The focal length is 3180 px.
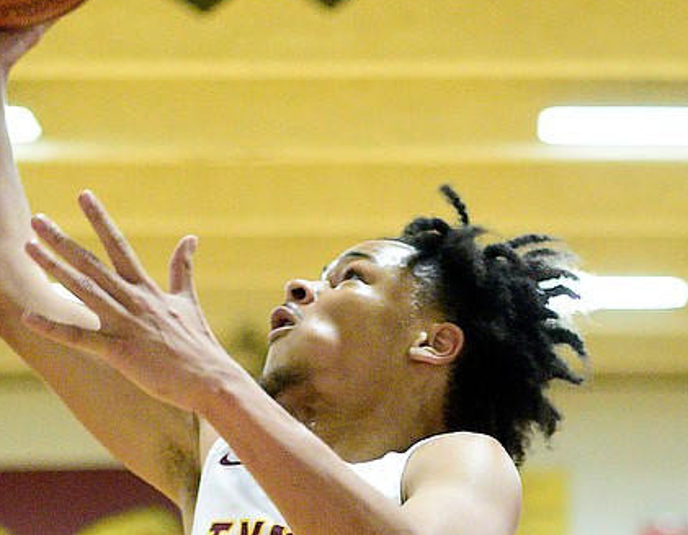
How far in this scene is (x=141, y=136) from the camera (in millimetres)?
12947

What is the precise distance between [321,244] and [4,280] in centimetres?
1179

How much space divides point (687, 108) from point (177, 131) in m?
2.08

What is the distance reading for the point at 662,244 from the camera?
16.2 m

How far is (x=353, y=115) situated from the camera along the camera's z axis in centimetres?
1278

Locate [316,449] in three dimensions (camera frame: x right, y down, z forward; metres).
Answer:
(-0.03, 0.20, 3.56)

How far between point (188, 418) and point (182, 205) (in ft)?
32.1

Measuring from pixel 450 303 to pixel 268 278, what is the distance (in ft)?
39.1

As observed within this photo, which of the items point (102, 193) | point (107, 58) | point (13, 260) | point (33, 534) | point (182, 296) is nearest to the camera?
point (182, 296)

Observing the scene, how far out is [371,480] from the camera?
4384mm

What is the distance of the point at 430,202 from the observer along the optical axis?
580 inches

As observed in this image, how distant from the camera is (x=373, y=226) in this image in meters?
15.4

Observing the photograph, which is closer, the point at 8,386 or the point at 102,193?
the point at 102,193

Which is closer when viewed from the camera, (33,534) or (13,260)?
(13,260)

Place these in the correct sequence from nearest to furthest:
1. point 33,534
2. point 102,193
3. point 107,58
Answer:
1. point 107,58
2. point 102,193
3. point 33,534

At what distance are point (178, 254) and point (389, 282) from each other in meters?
1.25

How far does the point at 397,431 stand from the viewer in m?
4.81

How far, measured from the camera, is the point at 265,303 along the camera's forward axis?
1821 cm

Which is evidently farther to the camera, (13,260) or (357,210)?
(357,210)

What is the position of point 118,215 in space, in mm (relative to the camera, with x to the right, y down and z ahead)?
(-1046, -243, 14761)

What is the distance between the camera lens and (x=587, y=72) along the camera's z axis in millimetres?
11654

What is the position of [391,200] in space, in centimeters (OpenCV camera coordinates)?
(22, -31, 1464)

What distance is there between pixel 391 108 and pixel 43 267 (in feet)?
29.9
